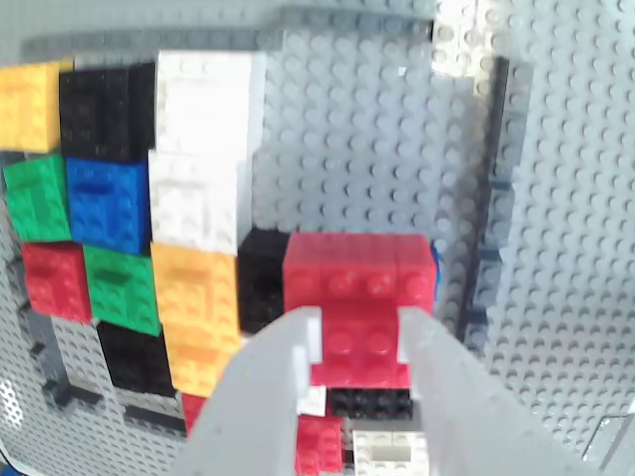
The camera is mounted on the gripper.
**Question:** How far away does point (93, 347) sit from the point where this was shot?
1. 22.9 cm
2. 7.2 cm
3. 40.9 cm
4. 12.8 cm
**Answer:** 1

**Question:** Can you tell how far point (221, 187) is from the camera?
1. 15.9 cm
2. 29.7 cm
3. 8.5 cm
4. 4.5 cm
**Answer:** 1

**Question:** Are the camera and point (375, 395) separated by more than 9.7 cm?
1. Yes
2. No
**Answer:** 1

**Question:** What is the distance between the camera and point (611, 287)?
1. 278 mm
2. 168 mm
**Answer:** 2

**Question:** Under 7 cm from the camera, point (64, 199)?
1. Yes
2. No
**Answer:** 2

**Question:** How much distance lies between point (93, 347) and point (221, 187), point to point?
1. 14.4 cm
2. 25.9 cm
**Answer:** 1

